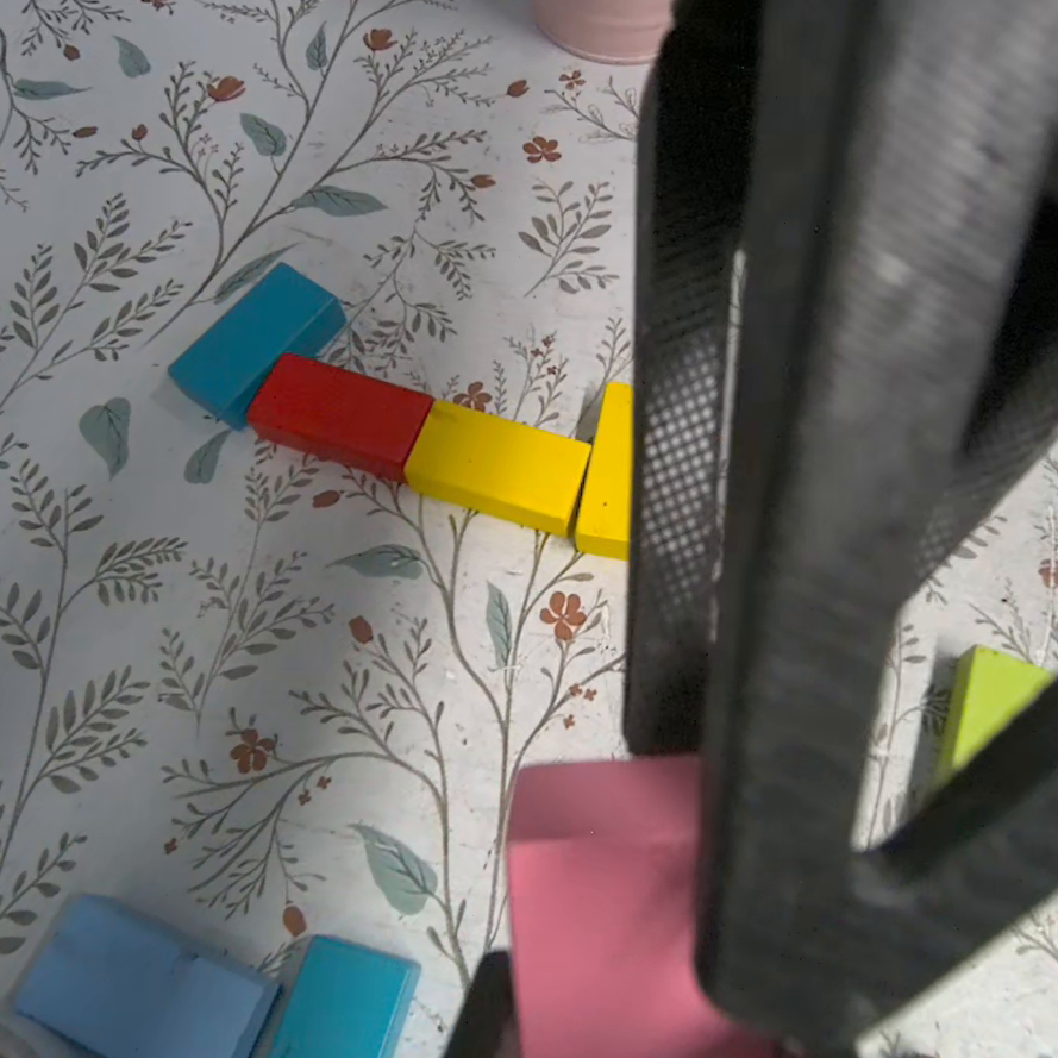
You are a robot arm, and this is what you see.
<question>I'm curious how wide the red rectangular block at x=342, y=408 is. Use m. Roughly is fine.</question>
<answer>~0.03 m.</answer>
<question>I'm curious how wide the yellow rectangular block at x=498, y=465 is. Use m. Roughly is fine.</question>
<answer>~0.03 m.</answer>
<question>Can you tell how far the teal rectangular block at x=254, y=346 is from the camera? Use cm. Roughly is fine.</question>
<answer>~30 cm.</answer>
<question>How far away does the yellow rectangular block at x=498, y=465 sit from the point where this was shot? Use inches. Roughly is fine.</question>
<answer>~11 in.</answer>
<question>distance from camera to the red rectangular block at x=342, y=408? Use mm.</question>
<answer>~289 mm.</answer>
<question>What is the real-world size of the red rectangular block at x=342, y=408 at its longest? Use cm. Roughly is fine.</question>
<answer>~6 cm.</answer>
